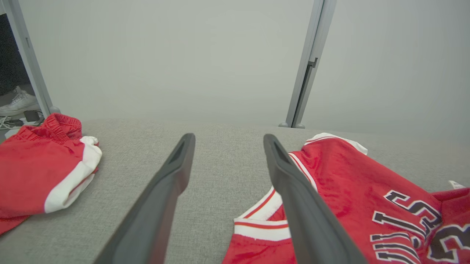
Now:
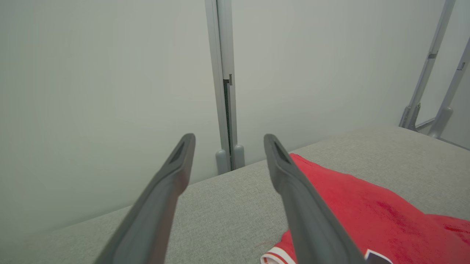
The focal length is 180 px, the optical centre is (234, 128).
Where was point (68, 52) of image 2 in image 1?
[208, 14]
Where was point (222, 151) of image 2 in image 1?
[285, 124]
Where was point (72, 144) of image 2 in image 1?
[187, 79]
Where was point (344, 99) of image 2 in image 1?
[423, 115]
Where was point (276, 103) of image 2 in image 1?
[349, 96]
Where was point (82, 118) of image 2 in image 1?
[200, 63]
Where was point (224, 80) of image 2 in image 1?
[309, 62]
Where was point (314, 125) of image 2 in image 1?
[380, 131]
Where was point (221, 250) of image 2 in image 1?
[286, 152]
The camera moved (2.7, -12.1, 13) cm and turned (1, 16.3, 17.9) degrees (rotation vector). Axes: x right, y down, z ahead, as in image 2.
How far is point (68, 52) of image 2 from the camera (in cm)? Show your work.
Match in image 1: (208, 14)
Lens distortion: too large to triangulate
Depth ≈ 38.4 cm
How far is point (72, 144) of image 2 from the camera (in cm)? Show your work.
Match in image 1: (187, 79)
Lens distortion: small
Without the rotation = (187, 79) rotated by (-1, -16.3, -17.9) degrees = (112, 103)
Disparity in y = 103 − 144 = -41 px
Pixels from centre = 103 − 128 = -25 px
Depth = (focal length × move down − pixels from centre × move ahead) / disparity = (180 × (-12.1) − (-25) × 13) / (-41) = (-2178 − (-325)) / (-41) = -1853 / (-41) = 45.2 cm
